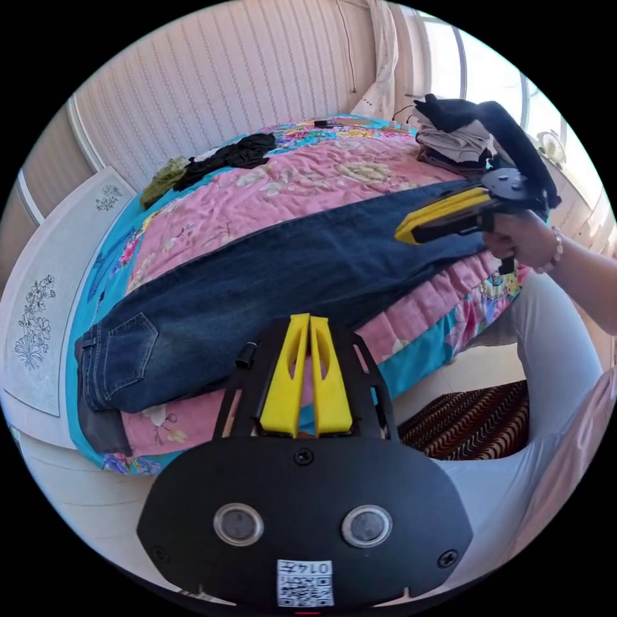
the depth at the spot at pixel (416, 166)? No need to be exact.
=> 50 centimetres
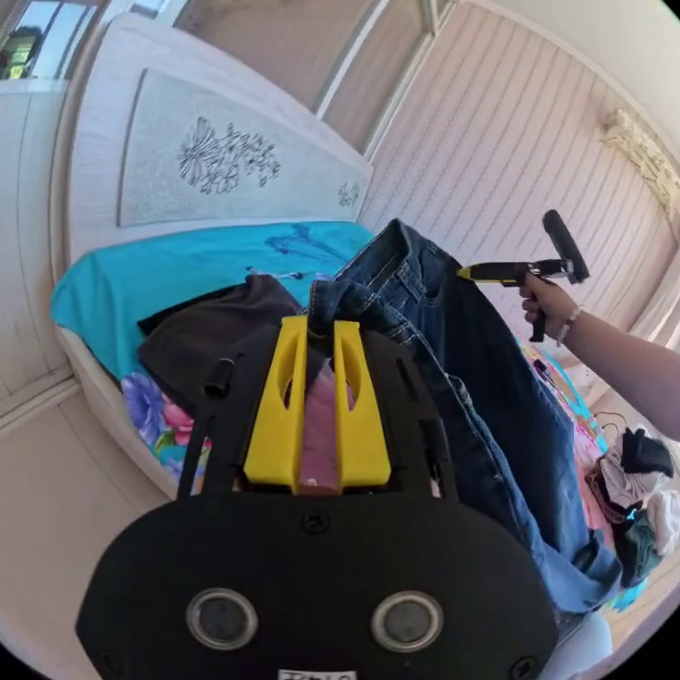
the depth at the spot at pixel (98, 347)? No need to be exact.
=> 37 centimetres
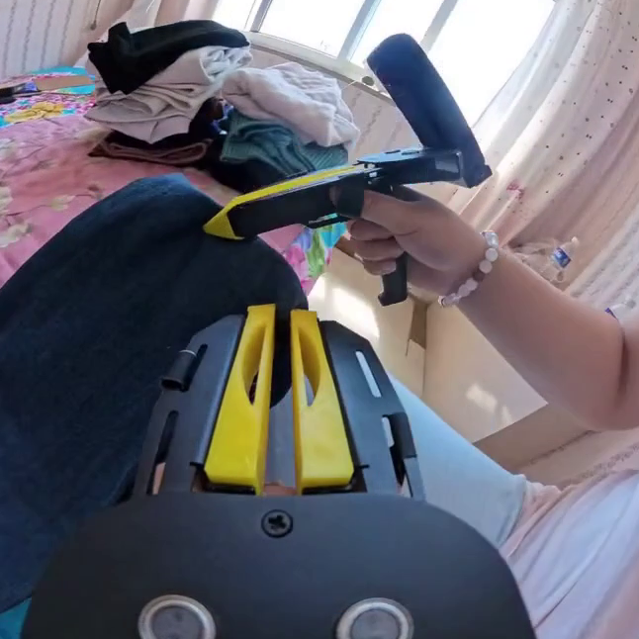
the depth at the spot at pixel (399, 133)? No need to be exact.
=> 144 centimetres
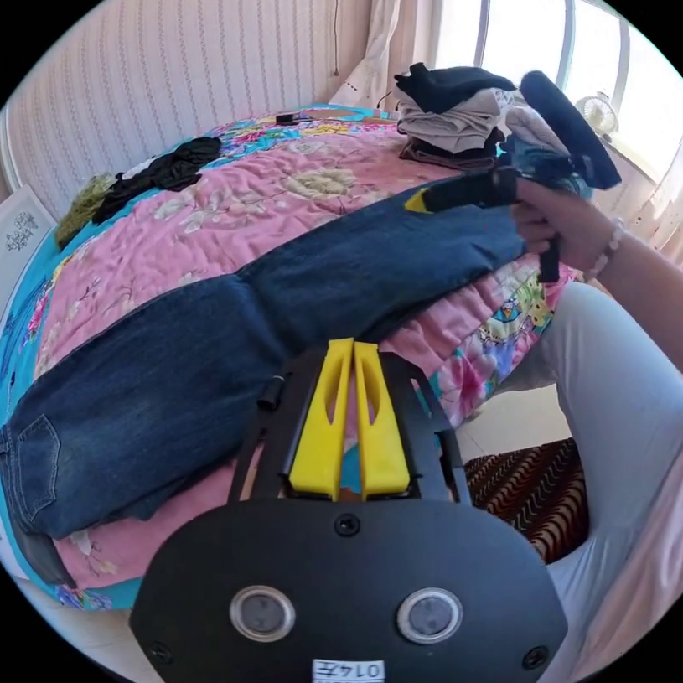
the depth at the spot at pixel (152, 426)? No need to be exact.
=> 22 centimetres
